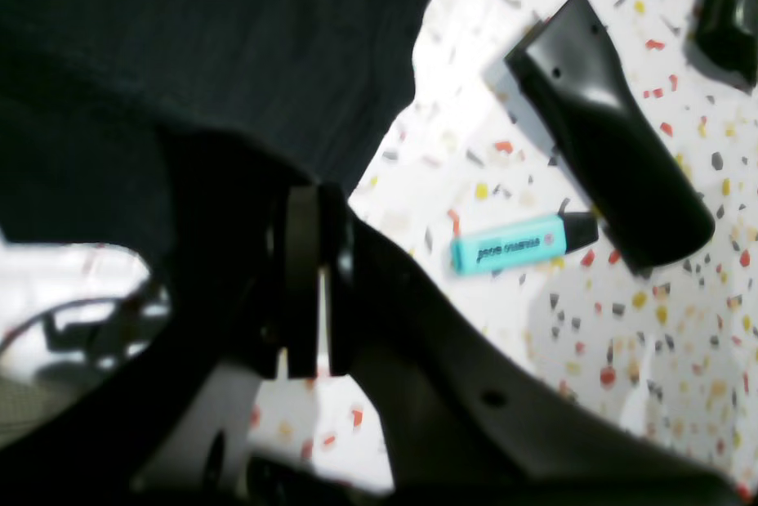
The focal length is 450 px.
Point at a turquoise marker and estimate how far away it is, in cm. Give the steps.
Location: (531, 241)
Edge pixels: (520, 223), (530, 263)
Size in pixels = sqrt((530 - 520)**2 + (263 - 223)**2) = 41 px
Actual size ~ 2.5 cm
Distance from the camera = focal length * actual size / size in pixels = 450 * 2.5 / 41 = 27.4 cm
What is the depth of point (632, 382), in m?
0.317
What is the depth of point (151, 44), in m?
0.207
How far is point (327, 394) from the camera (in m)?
0.243
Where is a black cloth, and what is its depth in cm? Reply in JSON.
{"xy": [48, 41], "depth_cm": 19.2}
